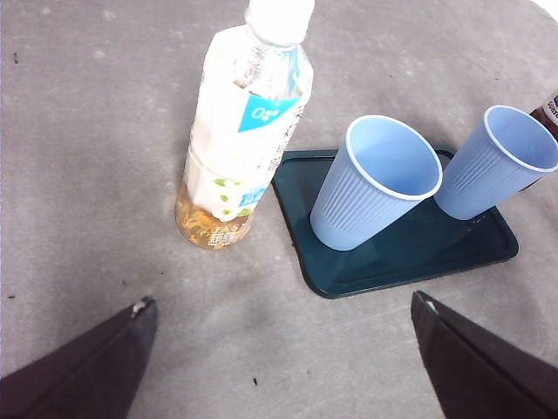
Prompt: Does the dark tray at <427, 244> appear on the left or right relative to the tool tip?
Response: right

Prompt: tcp to the dark tray along the approach axis, how far
Measure in centimeters. Roughly is fine.
Response: 27 cm

Prompt: Quick one: fingertip distance to the bottle at <258, 73>? Measure in centimeters. Roughly is fine.
Response: 13 cm

